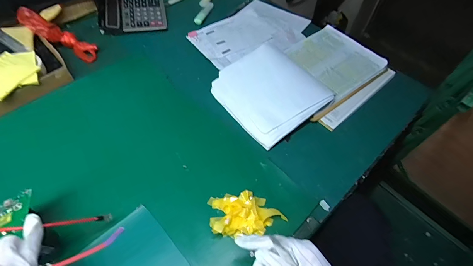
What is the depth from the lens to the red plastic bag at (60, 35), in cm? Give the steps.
Opposite edges: (16, 13), (97, 56)
Real span across the view ~ 23.6 cm
Span in pixels = sqrt((97 - 16)**2 + (56 - 13)**2) = 92 px
Focal length ~ 260 px
Depth = focal length * real span / span in pixels = 260 * 23.6 / 92 = 66.7 cm
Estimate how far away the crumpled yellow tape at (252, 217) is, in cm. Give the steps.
Opposite edges: (210, 227), (286, 217)
Real span across the view ~ 13.5 cm
Span in pixels = sqrt((286 - 210)**2 + (227 - 217)**2) = 77 px
Depth = focal length * real span / span in pixels = 260 * 13.5 / 77 = 45.6 cm
